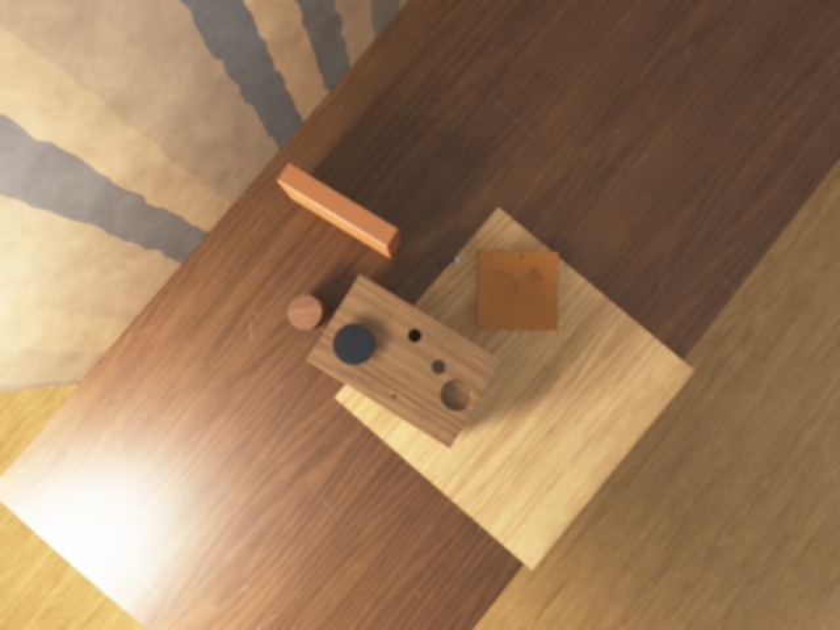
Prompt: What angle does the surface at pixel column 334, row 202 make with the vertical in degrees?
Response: 90°

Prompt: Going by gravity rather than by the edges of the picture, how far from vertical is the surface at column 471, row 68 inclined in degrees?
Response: 90°

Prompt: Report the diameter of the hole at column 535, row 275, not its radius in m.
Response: 0.019 metres

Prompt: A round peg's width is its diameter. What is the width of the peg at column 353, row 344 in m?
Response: 0.050 metres

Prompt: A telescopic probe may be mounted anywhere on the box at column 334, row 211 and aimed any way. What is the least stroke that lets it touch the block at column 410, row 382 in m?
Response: 0.044 metres

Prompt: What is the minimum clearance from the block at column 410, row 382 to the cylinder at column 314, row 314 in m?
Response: 0.019 metres

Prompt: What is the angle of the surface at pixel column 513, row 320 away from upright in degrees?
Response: 89°

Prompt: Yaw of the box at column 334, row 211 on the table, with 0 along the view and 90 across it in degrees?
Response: 56°

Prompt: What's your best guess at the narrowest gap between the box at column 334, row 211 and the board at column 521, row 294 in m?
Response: 0.104 metres

